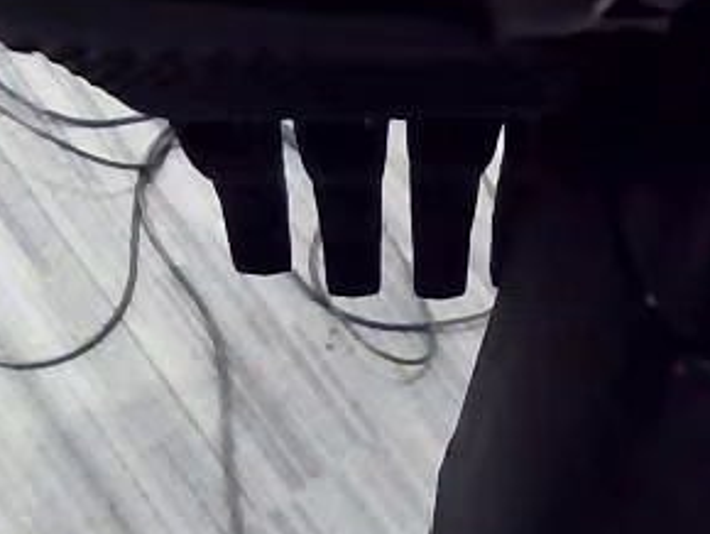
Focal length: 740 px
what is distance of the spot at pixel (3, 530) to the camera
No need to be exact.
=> 58 centimetres
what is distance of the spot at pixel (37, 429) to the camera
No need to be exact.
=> 63 centimetres
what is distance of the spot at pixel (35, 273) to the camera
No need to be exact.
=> 70 centimetres
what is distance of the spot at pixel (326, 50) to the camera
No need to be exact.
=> 6 centimetres
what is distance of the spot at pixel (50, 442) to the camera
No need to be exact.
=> 62 centimetres
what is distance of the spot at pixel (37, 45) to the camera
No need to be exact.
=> 7 centimetres
